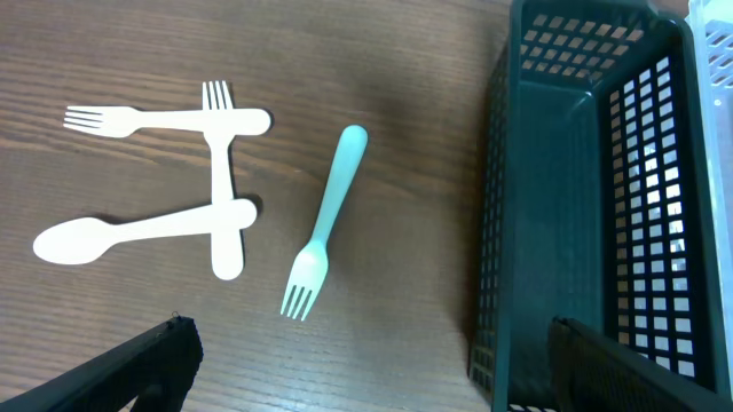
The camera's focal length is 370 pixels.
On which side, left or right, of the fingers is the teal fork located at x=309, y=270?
left
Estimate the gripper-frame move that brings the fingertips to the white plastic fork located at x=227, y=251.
0.11m left, 0.08m down, 0.16m forward
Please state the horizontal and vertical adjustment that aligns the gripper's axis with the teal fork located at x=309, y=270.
0.04m left, 0.09m down
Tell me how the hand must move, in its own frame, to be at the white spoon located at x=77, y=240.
0.21m left, 0.07m down, 0.16m forward
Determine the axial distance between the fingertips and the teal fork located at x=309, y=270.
about 0.16m
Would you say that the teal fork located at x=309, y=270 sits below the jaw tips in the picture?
no
